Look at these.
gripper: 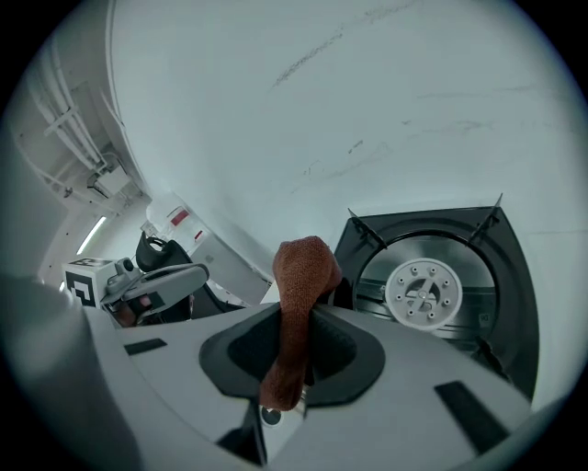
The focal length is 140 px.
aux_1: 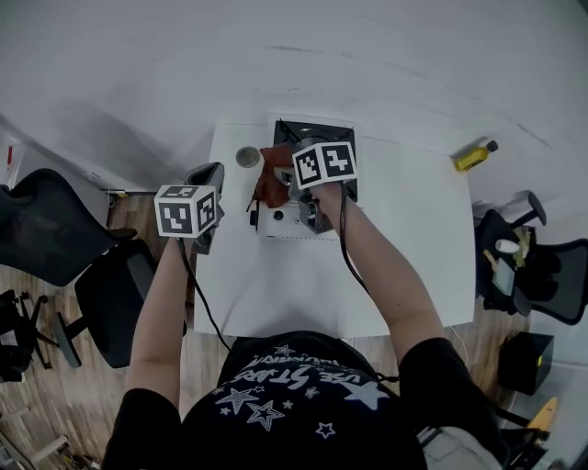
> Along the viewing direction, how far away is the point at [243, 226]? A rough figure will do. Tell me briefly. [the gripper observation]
59 cm or so.
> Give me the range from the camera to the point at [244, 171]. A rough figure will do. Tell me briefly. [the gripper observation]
Looks like 31 cm.
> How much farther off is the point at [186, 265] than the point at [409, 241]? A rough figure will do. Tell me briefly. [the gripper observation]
Looks like 3 cm.
